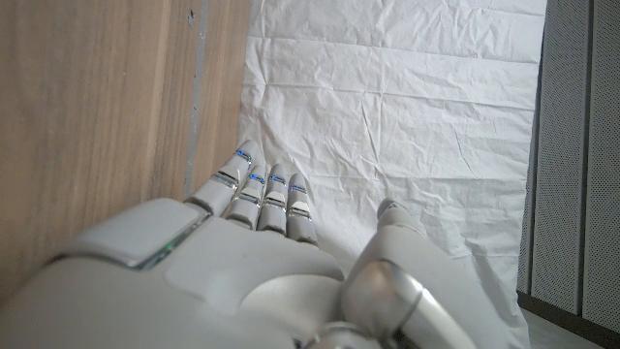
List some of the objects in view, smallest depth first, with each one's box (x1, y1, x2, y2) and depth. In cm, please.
1. brown wooden panel: [192, 0, 251, 190], 35.9 cm
2. white cloth sheet: [239, 0, 546, 348], 57.3 cm

